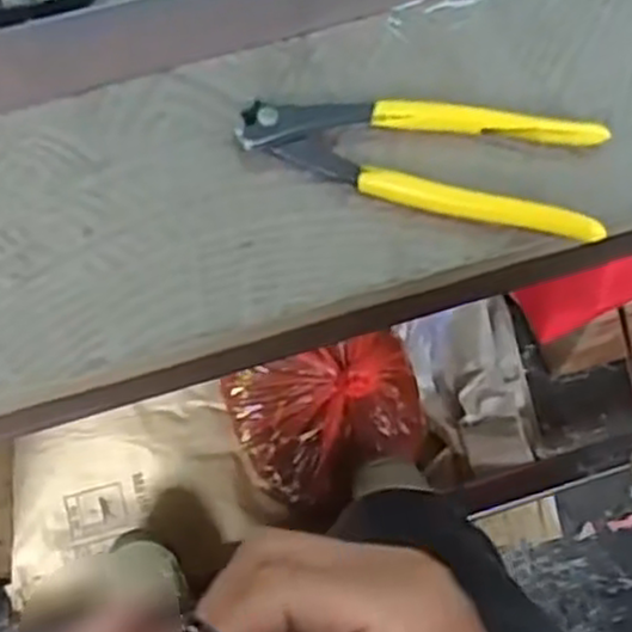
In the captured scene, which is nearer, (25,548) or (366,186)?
(366,186)

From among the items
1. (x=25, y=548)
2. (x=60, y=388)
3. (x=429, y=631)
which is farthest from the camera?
(x=25, y=548)

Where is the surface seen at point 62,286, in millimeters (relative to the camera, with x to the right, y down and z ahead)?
(-106, -13, 358)

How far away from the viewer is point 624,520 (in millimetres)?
1116

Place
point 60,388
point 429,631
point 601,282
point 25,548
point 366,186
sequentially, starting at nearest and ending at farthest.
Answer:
point 429,631 → point 60,388 → point 366,186 → point 601,282 → point 25,548

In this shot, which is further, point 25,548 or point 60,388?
point 25,548

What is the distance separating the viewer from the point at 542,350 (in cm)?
123.9

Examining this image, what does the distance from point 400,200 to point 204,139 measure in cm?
9.6

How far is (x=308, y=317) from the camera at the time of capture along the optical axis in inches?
14.03

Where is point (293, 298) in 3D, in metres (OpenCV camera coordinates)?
(-0.009, -0.008, 0.353)

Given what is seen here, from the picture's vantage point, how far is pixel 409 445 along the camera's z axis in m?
1.077

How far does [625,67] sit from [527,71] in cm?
4.9

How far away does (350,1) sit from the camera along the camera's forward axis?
430 mm

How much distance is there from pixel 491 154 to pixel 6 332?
22.6cm

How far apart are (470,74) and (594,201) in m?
0.090

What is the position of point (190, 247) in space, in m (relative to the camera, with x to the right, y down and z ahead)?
(-0.054, -0.029, 0.365)

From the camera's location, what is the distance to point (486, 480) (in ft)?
3.426

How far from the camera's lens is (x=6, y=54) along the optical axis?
0.396m

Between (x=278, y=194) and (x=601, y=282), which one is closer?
(x=278, y=194)

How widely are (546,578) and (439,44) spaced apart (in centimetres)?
83.4

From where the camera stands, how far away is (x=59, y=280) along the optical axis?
1.179ft

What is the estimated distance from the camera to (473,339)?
1.180 metres

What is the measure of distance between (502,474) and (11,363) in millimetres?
799
